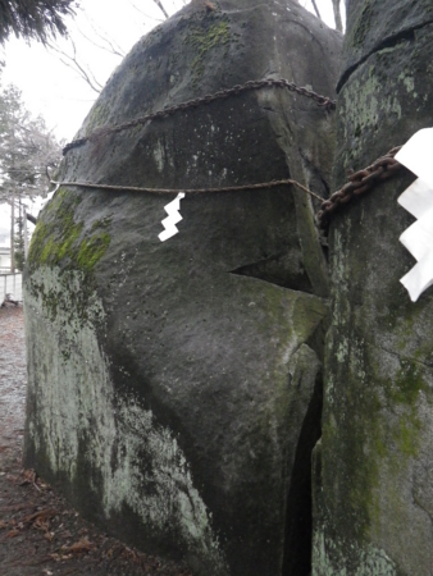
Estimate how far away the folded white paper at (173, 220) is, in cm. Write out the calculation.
Opposite edges: (178, 193), (167, 240)
Real span: about 27.4 cm
Span in pixels = sqrt((178 - 167)^2 + (240 - 193)^2) = 48 px
Focal length: about 470 px
Depth = focal length * real span / span in pixels = 470 * 27.4 / 48 = 268.3 cm
